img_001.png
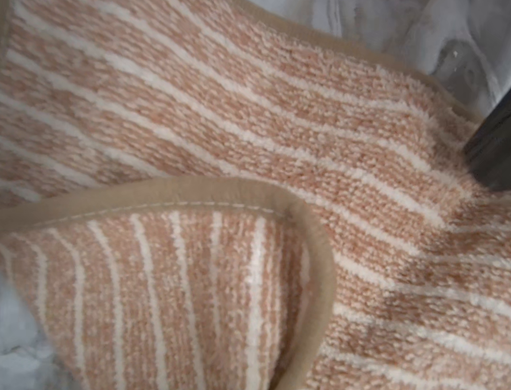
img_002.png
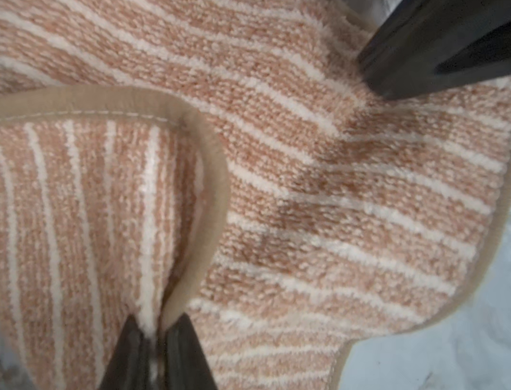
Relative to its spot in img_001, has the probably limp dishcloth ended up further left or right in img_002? left
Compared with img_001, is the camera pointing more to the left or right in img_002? right
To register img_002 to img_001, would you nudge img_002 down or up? down
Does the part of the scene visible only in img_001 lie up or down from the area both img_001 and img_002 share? up
